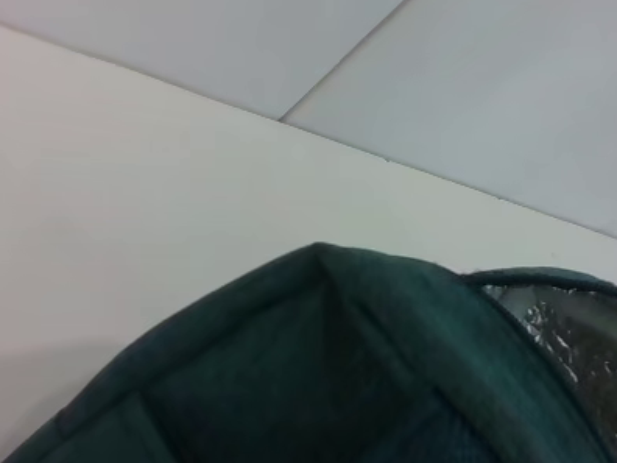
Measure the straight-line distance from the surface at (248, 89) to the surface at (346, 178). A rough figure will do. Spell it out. Eighty-nine millimetres
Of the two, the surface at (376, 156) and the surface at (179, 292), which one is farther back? The surface at (376, 156)
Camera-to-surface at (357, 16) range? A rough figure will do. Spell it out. Four hundred sixty-eight millimetres
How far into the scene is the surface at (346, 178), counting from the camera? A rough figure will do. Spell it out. Five hundred fifty-one millimetres
